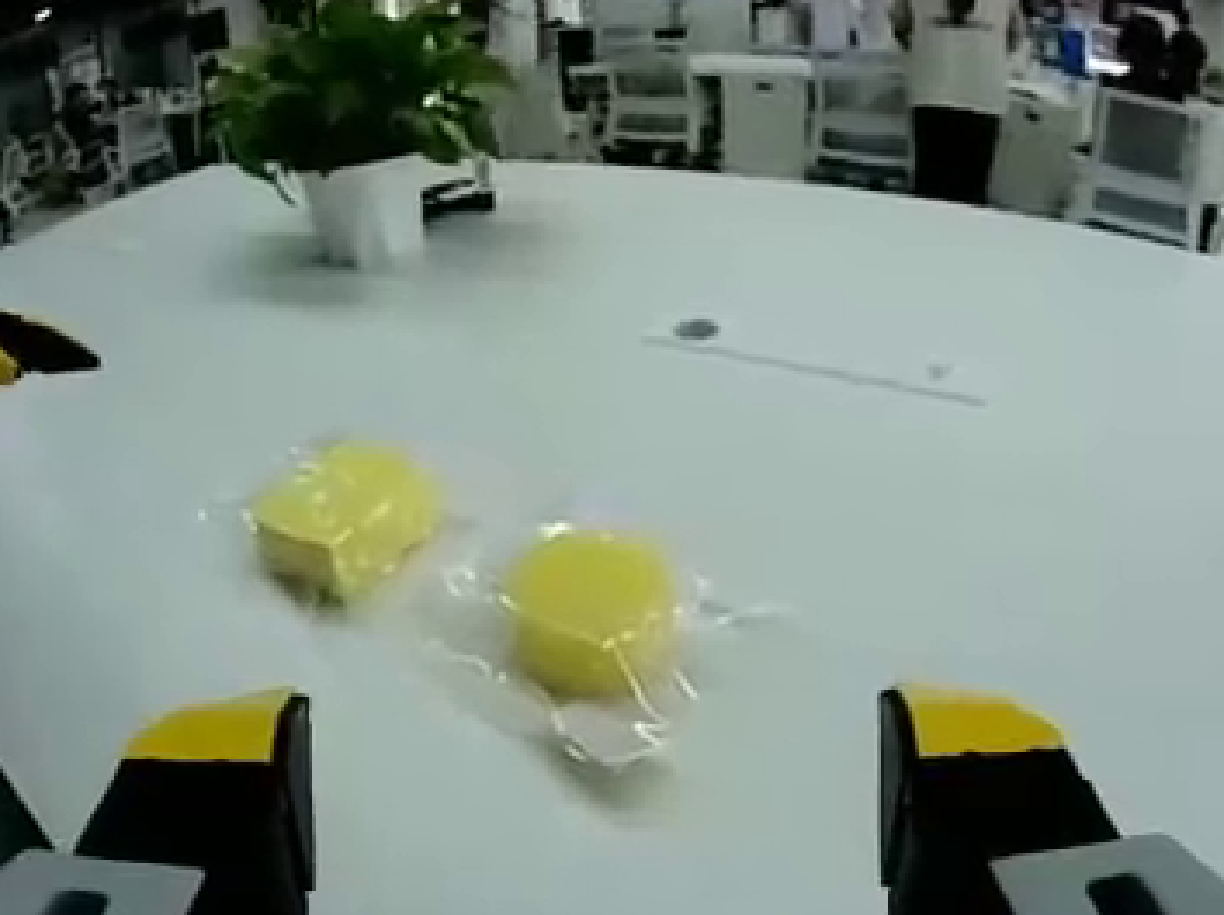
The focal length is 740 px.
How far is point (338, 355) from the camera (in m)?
0.643
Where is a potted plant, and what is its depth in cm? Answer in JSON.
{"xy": [334, 105], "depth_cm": 69.8}
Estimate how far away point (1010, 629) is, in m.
0.311
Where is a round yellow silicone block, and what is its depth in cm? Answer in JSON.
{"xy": [591, 597], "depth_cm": 31.3}
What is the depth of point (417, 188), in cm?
86.6
